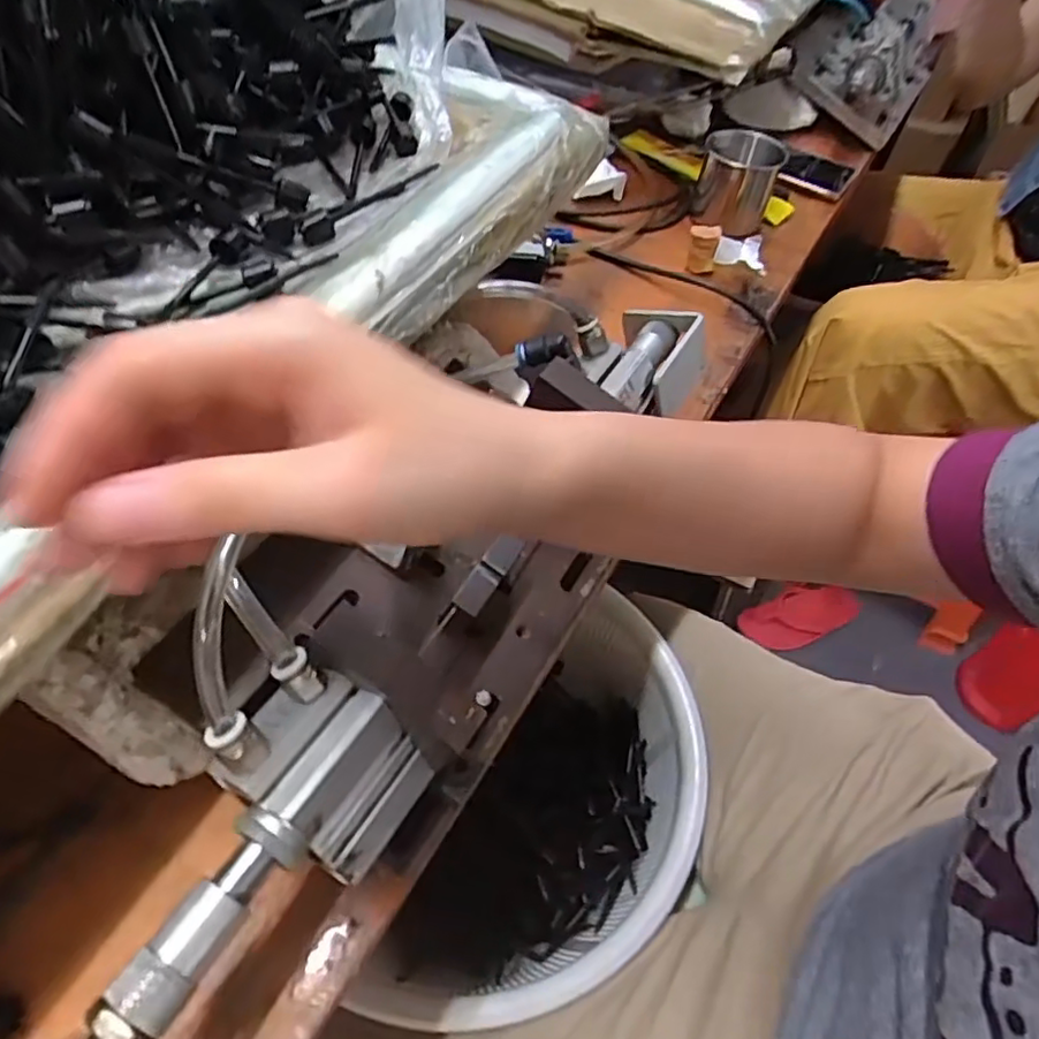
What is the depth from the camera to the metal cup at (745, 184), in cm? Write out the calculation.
Edges: (762, 132), (723, 235)
Real size across the line of sight ~ 10.3 cm
Size in pixels = sqrt((762 - 723)**2 + (235 - 132)**2) = 110 px
Focal length ~ 710 px
Depth = focal length * real size / size in pixels = 710 * 10.3 / 110 = 66.5 cm
